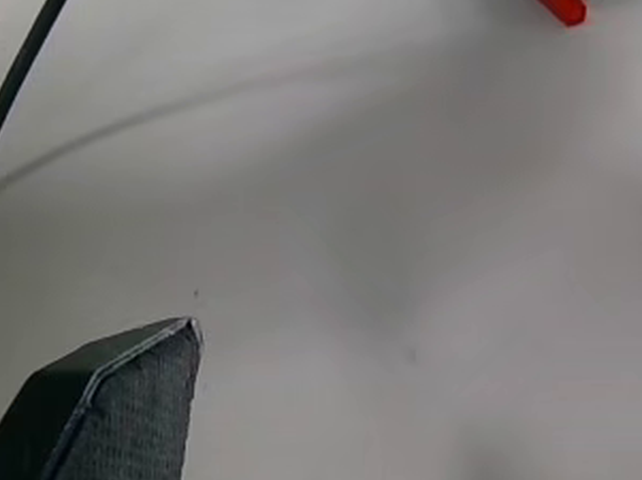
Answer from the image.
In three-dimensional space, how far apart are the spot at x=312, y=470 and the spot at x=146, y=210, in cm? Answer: 10.8 cm
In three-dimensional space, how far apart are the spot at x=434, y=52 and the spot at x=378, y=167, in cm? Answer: 7.1 cm
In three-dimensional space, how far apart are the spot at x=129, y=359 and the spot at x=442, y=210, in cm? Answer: 18.0 cm
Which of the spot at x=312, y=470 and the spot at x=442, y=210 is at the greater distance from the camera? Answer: the spot at x=442, y=210
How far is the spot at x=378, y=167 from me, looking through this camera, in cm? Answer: 26.9 cm
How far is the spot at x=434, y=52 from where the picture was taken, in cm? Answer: 31.7 cm
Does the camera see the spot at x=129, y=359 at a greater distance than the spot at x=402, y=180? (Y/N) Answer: N
